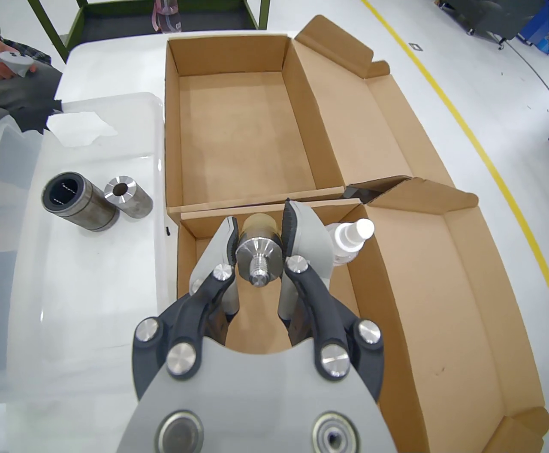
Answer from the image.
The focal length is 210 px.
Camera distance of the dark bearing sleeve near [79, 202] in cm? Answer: 21.3 cm
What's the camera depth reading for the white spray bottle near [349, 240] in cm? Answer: 16.1 cm
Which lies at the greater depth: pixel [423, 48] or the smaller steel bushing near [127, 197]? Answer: Pixel [423, 48]
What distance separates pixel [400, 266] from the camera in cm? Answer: 22.9 cm
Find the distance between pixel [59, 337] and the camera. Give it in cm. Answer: 22.3 cm
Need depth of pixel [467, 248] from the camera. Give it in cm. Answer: 30.9 cm
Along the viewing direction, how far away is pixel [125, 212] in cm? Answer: 26.3 cm
